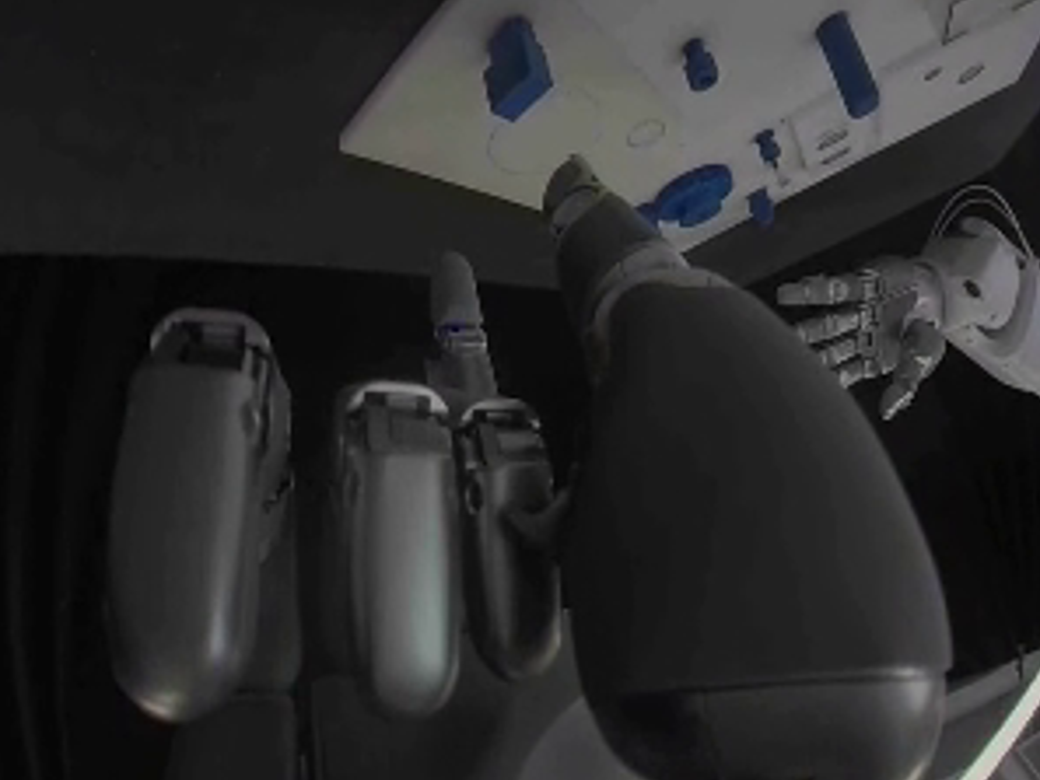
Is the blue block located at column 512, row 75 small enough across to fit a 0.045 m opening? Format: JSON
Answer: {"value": true}
